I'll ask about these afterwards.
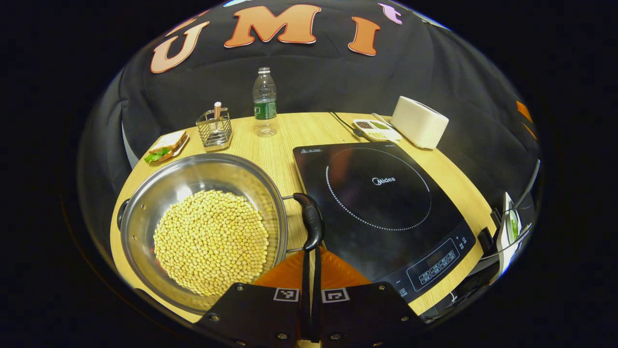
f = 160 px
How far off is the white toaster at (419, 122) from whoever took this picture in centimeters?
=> approx. 39.9 cm
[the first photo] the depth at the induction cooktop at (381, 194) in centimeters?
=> approx. 22.1 cm
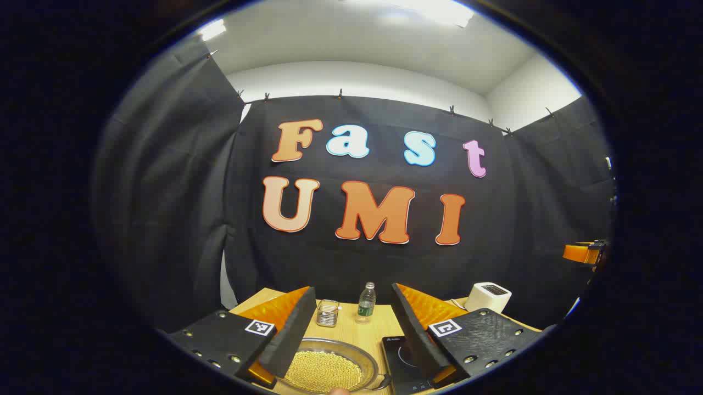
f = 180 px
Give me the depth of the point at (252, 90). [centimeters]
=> approx. 101.6 cm
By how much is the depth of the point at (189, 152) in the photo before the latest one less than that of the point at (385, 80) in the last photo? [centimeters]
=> 68.1 cm
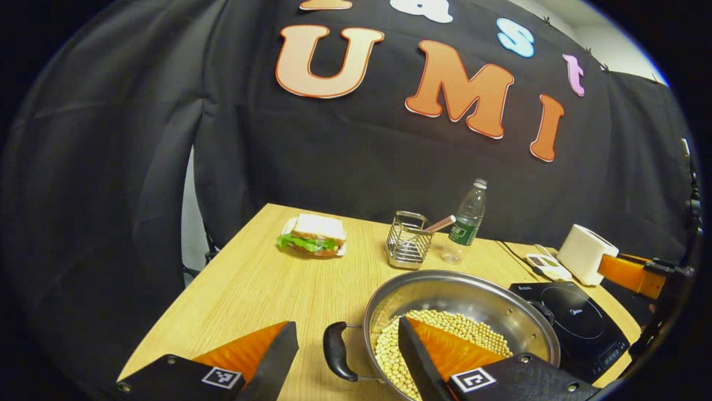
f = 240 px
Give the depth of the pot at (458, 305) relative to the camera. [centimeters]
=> approx. 31.5 cm
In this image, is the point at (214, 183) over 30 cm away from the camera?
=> yes
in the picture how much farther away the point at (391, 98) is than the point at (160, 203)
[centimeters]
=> approx. 17.4 cm
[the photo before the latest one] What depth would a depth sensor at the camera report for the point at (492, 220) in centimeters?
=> approx. 84.3 cm
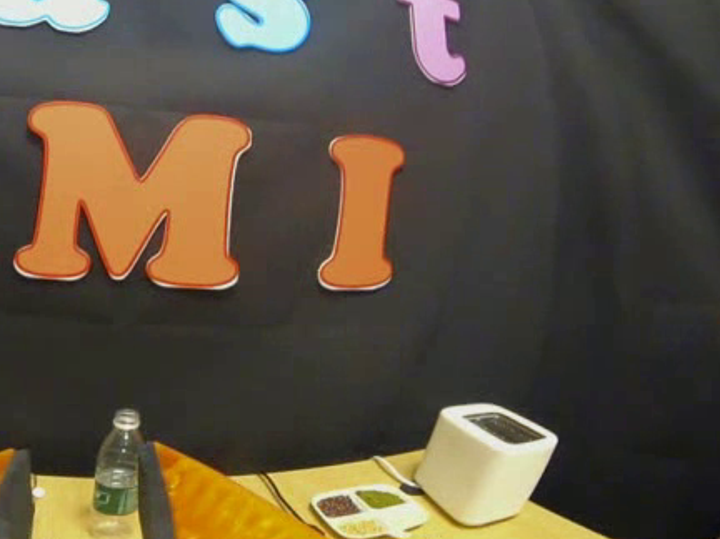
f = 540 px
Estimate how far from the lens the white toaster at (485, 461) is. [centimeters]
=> approx. 74.0 cm
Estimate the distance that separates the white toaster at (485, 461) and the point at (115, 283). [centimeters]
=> approx. 68.1 cm
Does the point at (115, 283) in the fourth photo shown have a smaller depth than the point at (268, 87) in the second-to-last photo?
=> no
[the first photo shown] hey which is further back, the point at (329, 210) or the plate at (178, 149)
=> the plate at (178, 149)
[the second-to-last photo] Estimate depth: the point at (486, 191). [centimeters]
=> approx. 77.0 cm
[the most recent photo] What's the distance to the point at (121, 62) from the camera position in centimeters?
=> approx. 75.2 cm
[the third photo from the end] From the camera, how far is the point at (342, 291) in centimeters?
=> approx. 84.9 cm
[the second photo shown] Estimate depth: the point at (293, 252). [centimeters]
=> approx. 87.5 cm
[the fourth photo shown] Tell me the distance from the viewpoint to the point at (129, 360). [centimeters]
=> approx. 83.8 cm
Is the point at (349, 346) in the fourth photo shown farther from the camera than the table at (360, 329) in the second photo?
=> yes
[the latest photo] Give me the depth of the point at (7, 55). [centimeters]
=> approx. 65.2 cm
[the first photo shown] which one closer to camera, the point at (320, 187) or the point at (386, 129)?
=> the point at (320, 187)
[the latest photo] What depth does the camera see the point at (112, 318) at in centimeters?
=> approx. 81.5 cm
